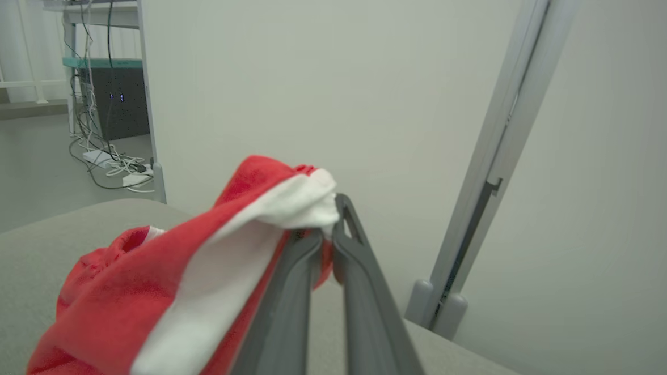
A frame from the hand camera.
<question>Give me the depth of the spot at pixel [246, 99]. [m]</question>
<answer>0.699</answer>
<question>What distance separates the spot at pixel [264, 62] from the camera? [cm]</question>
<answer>64.2</answer>
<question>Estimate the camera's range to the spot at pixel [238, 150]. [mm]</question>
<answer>765</answer>
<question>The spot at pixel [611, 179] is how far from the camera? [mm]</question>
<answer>419</answer>
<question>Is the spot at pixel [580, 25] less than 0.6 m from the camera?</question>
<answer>yes</answer>
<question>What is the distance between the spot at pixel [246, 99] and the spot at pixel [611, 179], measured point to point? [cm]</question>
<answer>73.8</answer>
